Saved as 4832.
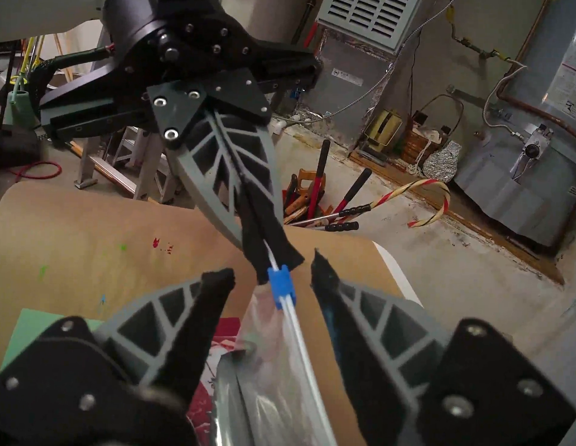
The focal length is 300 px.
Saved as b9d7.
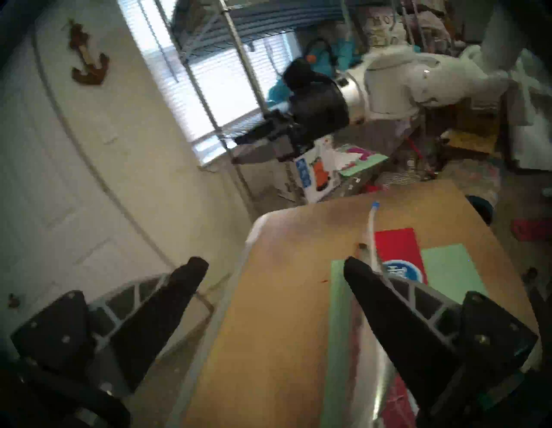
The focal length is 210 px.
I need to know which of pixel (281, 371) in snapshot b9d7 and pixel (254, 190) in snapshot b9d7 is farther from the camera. Pixel (254, 190) in snapshot b9d7.
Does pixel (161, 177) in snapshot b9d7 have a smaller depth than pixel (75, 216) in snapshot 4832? No.
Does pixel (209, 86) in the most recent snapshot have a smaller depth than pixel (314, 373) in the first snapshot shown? No.
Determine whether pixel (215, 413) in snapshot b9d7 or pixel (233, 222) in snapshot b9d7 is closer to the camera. Pixel (215, 413) in snapshot b9d7.
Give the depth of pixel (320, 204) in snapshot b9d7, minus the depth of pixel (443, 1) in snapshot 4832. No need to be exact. -460 millimetres.
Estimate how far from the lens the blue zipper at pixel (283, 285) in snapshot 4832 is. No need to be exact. 123 millimetres.
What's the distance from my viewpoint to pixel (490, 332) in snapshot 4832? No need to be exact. 69 millimetres.
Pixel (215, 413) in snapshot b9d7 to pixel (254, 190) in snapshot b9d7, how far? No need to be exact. 1071 millimetres.
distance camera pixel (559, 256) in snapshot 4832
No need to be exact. 1243 millimetres.
